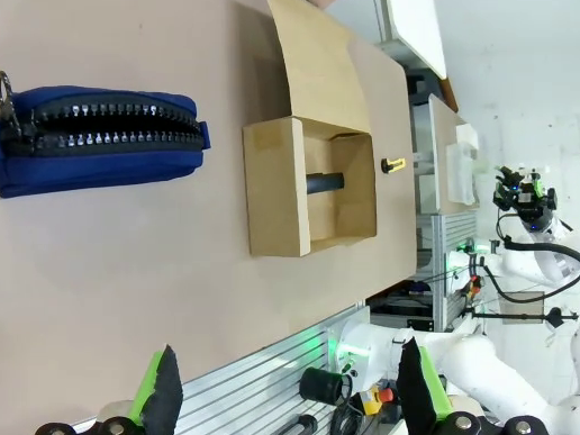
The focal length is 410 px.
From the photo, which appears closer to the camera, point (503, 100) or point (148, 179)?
point (148, 179)

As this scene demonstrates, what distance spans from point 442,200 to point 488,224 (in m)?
1.105

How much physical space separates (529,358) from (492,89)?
2.294 m

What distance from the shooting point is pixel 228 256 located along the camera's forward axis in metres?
0.533

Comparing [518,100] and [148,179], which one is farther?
[518,100]

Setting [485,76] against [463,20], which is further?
[485,76]

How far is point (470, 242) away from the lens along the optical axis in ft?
7.821

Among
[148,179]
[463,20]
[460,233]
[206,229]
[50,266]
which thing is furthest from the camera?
[463,20]

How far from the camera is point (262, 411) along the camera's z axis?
0.791 meters

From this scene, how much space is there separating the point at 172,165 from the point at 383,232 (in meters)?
0.662

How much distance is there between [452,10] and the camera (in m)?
2.505

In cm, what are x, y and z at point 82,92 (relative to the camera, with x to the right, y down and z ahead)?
(-15.9, -9.8, 27.6)

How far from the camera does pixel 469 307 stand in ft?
7.667

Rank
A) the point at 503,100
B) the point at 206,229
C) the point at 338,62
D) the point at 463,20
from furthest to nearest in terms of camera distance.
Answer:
the point at 503,100, the point at 463,20, the point at 338,62, the point at 206,229

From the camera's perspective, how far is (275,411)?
82.5 cm

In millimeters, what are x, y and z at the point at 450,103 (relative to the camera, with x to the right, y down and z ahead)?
(1259, -890, 2947)

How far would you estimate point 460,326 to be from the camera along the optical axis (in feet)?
6.859

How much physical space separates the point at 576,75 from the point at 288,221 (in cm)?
321.6

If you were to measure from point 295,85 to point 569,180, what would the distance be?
311.5cm

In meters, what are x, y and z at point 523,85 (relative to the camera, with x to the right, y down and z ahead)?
(1.883, -1.063, 2.791)

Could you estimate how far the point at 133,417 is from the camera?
94 mm

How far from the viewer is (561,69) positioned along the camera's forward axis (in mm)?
2563

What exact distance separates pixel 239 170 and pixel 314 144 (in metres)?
0.194
